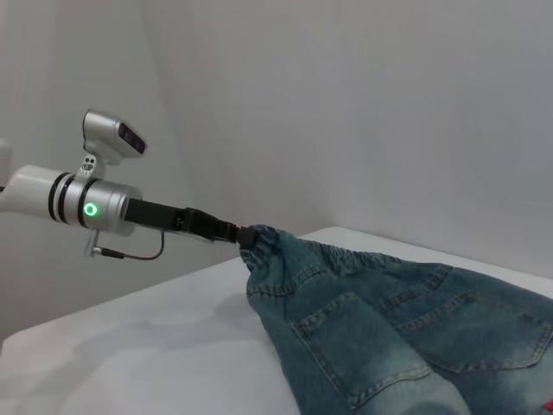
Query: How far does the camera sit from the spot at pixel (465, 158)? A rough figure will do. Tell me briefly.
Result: About 64cm.
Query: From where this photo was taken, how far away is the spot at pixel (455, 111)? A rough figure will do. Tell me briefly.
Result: About 63cm from the camera.
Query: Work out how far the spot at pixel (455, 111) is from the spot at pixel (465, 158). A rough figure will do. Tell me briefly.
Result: Estimated: 6cm.
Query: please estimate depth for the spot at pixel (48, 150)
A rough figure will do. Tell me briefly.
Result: I'd say 109cm.
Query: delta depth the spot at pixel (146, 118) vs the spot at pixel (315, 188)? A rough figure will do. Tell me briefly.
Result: 28cm behind.
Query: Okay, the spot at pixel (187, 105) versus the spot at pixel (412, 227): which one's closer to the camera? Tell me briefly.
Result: The spot at pixel (412, 227) is closer to the camera.
